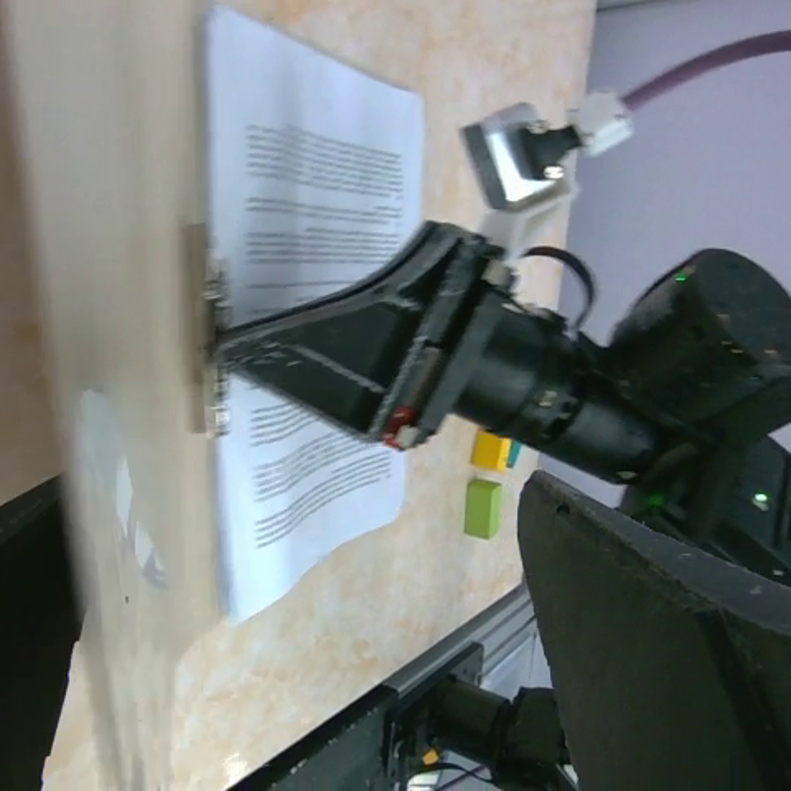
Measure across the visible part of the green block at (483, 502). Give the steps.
Real size: about 5.5 cm
Edge pixels: (483, 480), (483, 538)
Size in the image = 538 - 480 = 58 px
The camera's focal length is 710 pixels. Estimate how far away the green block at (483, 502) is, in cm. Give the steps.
Distance = focal length * real size / size in the image = 710 * 5.5 / 58 = 67.3 cm
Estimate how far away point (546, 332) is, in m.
0.320
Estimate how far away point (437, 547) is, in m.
0.637
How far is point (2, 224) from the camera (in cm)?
26.4
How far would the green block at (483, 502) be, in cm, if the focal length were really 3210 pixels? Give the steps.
Distance = focal length * real size / size in the image = 3210 * 5.5 / 58 = 304.4 cm
